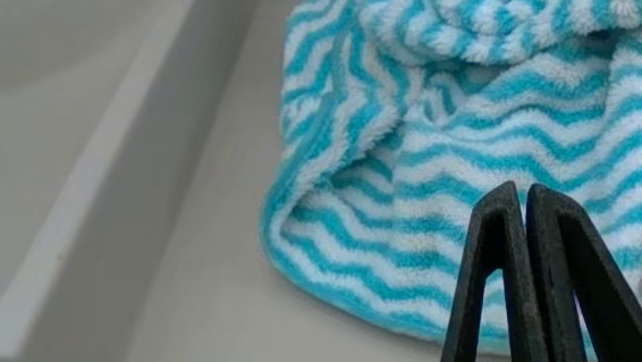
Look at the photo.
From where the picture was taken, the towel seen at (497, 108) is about 0.323 m away.
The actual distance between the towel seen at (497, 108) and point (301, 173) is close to 0.090 m.
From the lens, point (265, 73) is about 0.433 m away.
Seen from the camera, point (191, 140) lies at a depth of 0.383 m.
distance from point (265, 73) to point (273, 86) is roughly 0.013 m
